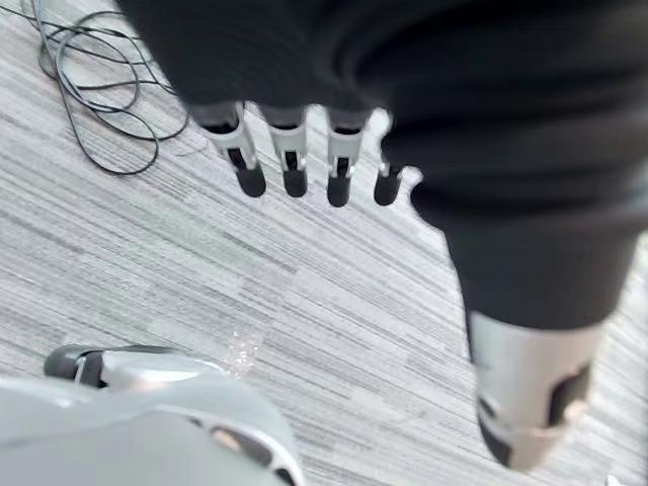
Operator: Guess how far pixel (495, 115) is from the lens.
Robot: 5 cm
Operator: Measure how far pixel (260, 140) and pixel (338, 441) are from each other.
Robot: 65 cm
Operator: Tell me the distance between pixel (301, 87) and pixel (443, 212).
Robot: 4 cm
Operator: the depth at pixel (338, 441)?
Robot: 62 cm
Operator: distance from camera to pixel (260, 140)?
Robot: 67 cm
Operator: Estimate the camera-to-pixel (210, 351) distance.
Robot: 56 cm
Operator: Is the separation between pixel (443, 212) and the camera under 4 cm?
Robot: No
